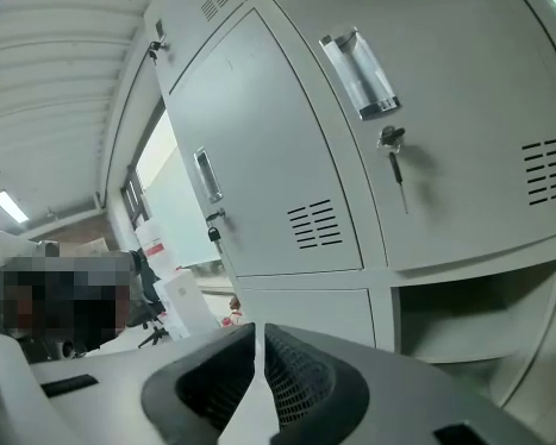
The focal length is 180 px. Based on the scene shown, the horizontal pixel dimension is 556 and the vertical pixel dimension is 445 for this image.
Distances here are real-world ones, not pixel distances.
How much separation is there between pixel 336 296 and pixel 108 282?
0.28 meters

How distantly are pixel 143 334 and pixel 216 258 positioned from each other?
1.75 meters

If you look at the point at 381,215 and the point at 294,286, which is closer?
the point at 381,215

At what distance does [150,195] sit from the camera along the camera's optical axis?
91.20 inches

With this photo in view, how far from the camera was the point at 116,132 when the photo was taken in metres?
1.69

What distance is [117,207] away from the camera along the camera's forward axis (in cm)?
285.0

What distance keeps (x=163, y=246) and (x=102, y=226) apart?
137.72 inches

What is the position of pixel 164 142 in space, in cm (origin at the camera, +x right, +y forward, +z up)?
(-127.5, 176.9, 95.5)

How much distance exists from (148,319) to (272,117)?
2.49 metres

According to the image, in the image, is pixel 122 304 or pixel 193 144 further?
pixel 193 144

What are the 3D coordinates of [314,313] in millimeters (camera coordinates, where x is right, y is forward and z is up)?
(66, 284, -155)

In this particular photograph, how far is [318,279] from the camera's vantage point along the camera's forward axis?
264 mm

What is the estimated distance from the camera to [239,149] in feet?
0.91

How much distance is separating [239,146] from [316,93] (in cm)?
13.8

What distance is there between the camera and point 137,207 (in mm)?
2724

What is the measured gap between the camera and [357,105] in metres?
0.16

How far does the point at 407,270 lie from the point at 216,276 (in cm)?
214.7

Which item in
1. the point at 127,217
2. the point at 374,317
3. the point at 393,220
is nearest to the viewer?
the point at 393,220

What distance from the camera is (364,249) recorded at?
0.22 m

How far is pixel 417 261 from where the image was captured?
17.1 centimetres

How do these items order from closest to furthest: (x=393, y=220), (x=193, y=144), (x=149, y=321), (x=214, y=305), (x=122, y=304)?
(x=122, y=304) < (x=393, y=220) < (x=193, y=144) < (x=214, y=305) < (x=149, y=321)

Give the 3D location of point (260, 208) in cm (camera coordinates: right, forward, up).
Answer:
(-2.8, 28.7, 2.2)
